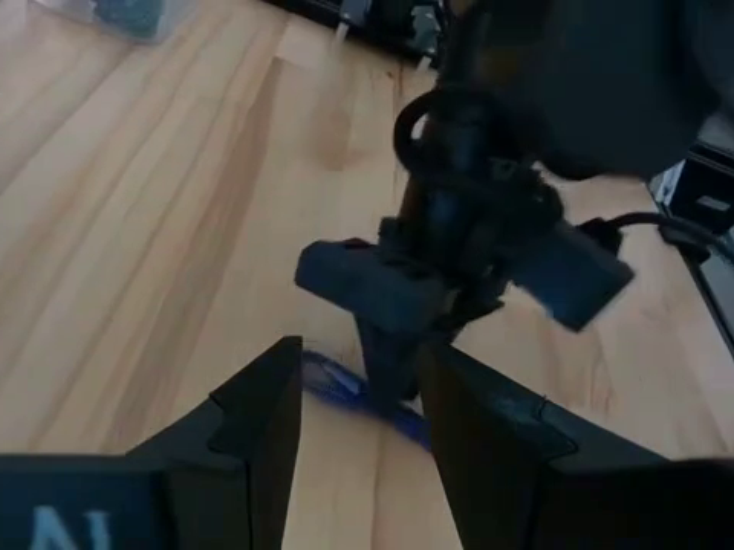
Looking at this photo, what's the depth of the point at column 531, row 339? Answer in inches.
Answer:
15.0
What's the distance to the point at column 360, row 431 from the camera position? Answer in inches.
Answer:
11.0
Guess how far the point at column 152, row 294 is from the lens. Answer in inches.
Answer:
11.0
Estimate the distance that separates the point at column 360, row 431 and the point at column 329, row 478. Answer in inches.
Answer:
1.3
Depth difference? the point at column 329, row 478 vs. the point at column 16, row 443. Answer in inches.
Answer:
1.9
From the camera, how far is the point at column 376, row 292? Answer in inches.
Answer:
7.2
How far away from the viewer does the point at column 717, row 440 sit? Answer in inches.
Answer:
15.5
